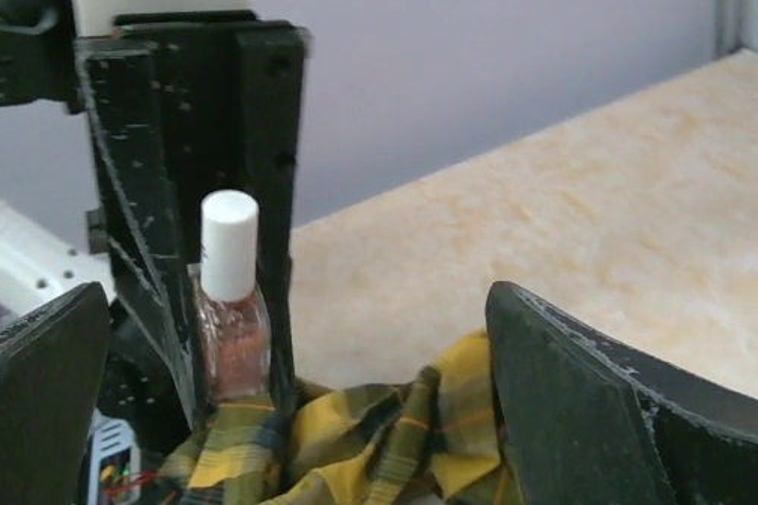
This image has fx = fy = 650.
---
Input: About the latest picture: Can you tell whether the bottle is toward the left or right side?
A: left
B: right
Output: A
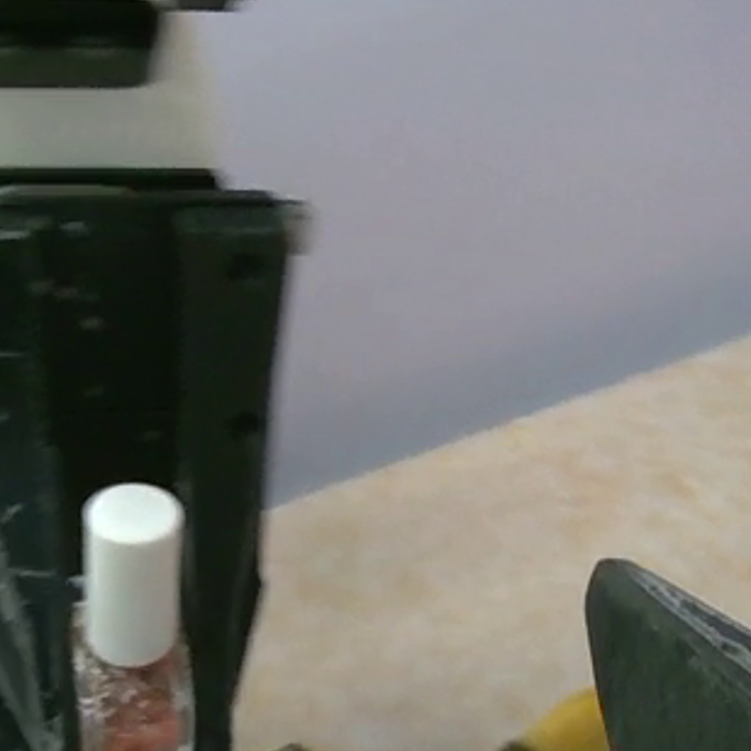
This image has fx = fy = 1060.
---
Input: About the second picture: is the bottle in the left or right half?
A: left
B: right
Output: A
